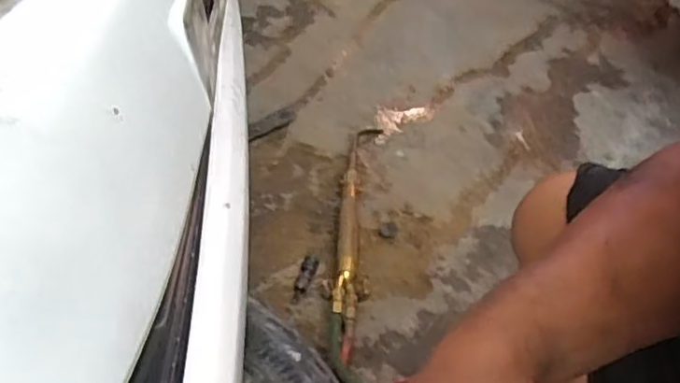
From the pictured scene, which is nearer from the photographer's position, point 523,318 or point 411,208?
point 523,318

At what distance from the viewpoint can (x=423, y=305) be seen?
893 mm

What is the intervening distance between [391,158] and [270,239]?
25.7 centimetres

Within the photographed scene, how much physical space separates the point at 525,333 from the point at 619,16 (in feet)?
4.249

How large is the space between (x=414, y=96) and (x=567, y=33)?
378mm

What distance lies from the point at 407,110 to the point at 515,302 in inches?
32.74

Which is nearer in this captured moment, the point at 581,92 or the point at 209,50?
the point at 209,50

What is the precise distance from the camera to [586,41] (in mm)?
1358

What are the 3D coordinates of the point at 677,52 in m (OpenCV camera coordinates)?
(0.716, -0.294, 1.410)

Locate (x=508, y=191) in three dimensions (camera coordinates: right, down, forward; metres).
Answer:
(0.272, 0.001, 1.072)

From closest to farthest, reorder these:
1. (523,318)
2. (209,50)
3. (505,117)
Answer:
(523,318) < (209,50) < (505,117)

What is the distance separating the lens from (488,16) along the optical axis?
1659 mm

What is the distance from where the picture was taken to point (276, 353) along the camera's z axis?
25.54 inches

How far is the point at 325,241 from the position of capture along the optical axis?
95.5cm

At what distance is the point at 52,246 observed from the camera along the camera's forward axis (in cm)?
30.2

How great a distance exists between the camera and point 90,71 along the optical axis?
14.86 inches

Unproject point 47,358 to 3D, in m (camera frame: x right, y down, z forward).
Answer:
(-0.131, 0.075, 0.298)

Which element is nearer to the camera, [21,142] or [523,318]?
[21,142]

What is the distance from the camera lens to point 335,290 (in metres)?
0.857

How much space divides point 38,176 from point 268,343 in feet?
1.280

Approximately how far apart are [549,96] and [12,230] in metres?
1.096

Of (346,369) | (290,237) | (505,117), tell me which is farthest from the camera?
(505,117)

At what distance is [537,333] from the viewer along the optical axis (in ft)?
1.095
